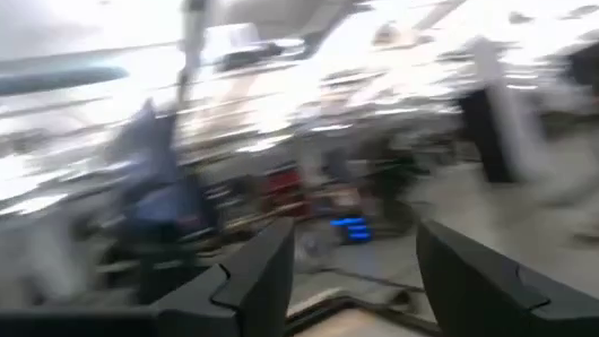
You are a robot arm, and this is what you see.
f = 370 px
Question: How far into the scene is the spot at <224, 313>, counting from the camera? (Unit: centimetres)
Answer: 5.6

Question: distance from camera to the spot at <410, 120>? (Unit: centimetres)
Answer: 436.8

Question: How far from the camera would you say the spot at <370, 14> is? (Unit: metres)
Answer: 4.033

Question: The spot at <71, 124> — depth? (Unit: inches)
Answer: 156.2

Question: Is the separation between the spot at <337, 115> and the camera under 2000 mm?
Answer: no

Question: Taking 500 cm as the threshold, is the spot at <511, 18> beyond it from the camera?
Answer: no

